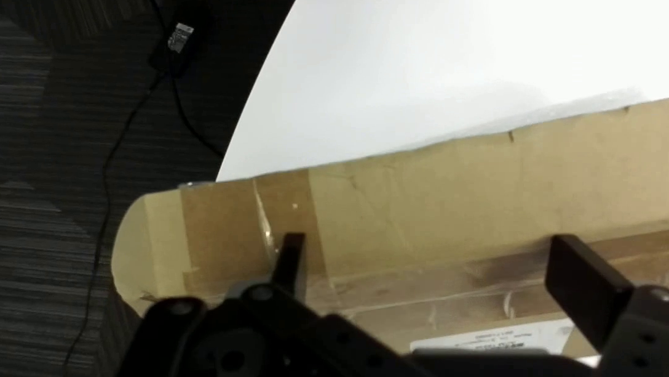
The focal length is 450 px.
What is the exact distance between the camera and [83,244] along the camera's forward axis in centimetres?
114.2

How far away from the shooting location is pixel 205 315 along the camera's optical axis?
110 mm

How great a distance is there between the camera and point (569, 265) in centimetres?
14.2

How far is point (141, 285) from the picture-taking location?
0.542 feet

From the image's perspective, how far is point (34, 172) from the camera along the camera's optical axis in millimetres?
1199

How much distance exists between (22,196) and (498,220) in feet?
4.431

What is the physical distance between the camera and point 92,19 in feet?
4.177

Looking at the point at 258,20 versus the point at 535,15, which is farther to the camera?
the point at 258,20

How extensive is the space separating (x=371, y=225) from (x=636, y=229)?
0.295 feet

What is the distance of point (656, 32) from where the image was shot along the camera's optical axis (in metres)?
0.327

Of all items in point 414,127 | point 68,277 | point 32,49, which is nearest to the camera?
point 414,127

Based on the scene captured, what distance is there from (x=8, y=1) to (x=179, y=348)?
1620 mm

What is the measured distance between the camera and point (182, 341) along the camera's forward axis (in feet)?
0.313

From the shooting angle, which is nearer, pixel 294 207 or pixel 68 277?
pixel 294 207

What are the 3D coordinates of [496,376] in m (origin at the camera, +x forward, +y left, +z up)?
(0.088, -0.032, -0.037)

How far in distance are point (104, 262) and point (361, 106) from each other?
101.7cm

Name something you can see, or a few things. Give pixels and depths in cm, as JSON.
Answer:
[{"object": "taped cardboard lid", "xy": [434, 208], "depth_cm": 16.0}]

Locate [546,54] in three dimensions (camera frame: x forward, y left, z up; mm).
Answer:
(330, -155, 98)
